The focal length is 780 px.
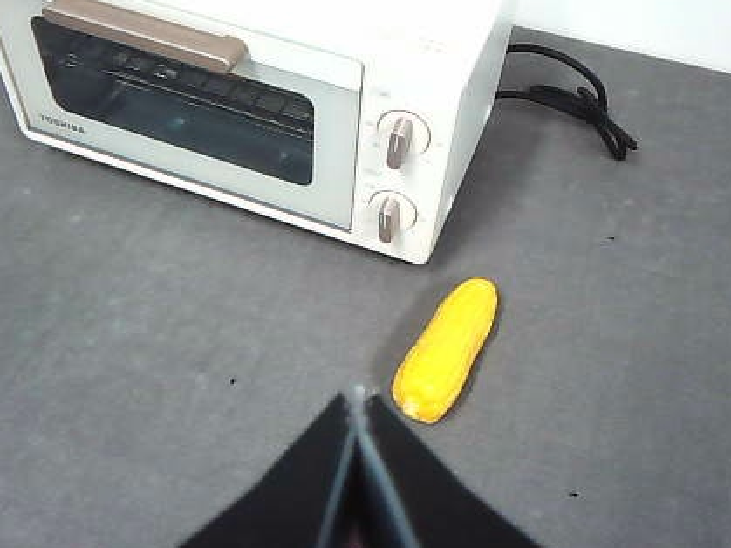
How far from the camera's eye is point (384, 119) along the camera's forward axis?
20.29 inches

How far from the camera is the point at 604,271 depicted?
66.1 cm

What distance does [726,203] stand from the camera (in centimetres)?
72.6

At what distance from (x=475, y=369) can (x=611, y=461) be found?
0.372 ft

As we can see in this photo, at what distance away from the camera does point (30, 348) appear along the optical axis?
1.860ft

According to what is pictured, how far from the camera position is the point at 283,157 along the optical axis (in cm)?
58.4

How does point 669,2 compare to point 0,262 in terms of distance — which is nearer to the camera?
point 0,262

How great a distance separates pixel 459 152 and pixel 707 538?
31.1 cm

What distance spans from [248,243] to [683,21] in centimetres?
52.8

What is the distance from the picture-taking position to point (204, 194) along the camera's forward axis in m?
0.643

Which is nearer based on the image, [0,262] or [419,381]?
[419,381]

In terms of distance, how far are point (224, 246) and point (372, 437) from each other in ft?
1.787

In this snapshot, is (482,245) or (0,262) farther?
(482,245)

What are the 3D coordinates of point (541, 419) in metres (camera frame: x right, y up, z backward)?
(0.126, -0.105, -0.567)

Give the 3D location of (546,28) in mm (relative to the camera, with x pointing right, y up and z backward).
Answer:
(204, 276, -881)

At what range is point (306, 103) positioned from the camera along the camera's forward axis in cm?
53.4

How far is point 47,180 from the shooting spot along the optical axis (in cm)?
67.2

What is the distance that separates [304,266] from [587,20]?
456 mm

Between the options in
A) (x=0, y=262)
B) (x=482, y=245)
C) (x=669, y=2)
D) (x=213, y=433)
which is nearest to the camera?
(x=213, y=433)

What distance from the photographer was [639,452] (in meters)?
0.557

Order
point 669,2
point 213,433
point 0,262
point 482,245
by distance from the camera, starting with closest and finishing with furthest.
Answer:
point 213,433, point 0,262, point 482,245, point 669,2

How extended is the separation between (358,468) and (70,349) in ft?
1.656

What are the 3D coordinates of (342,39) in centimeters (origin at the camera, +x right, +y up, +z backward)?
(-1.4, 14.7, -49.0)
